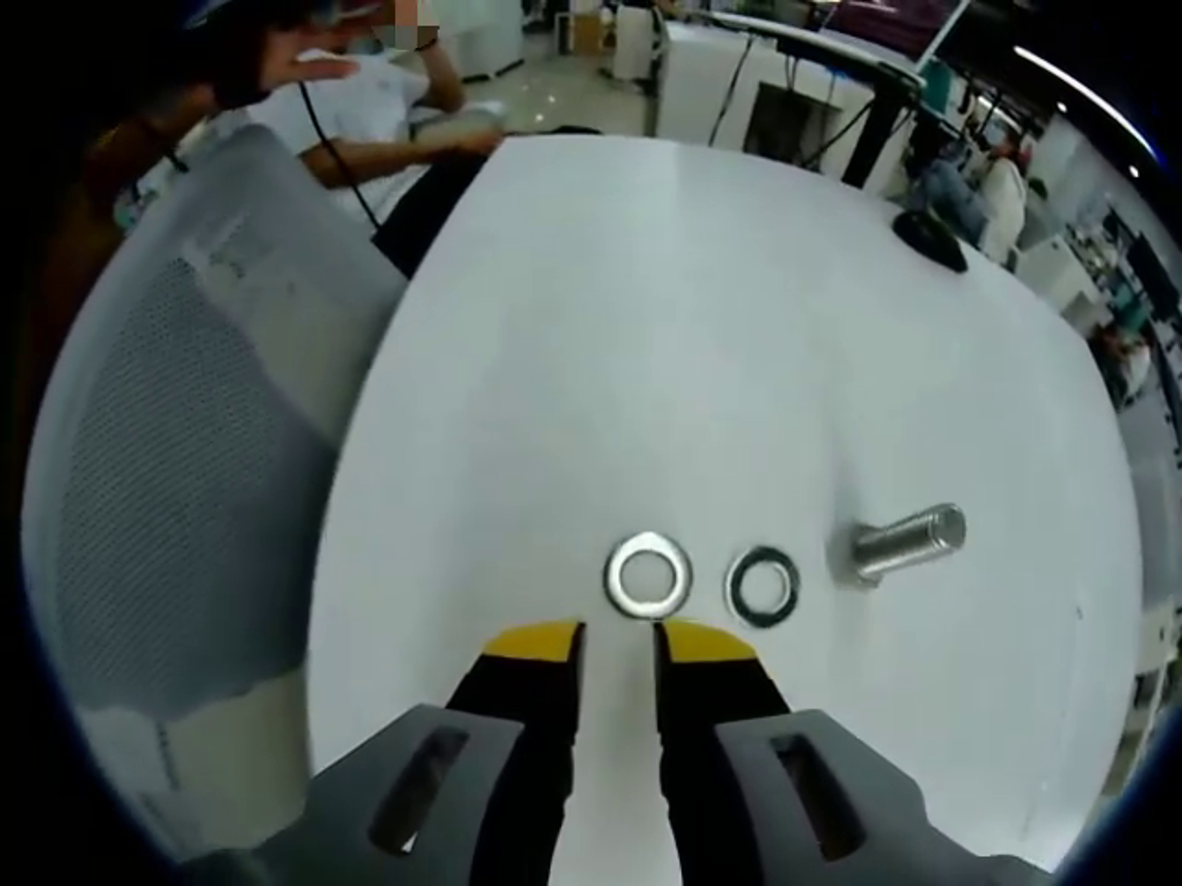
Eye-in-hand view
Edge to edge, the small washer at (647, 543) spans 0.03 m.
